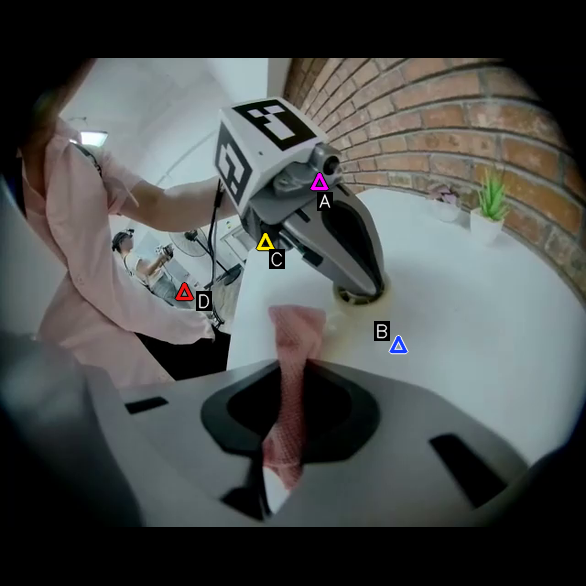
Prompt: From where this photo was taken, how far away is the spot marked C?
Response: Close to 13.6cm.

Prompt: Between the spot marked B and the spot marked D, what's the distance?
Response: My estimate is 380.9cm.

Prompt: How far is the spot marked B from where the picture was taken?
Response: It's roughly 12.0cm from the lens.

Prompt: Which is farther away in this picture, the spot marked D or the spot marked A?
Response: The spot marked D is more distant.

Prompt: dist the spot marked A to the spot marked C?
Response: Roughly 7.6cm.

